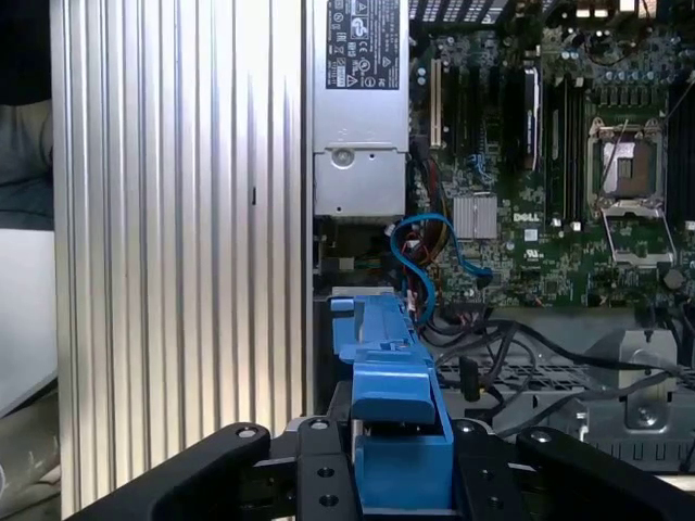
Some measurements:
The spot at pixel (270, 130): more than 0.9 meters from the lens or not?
no
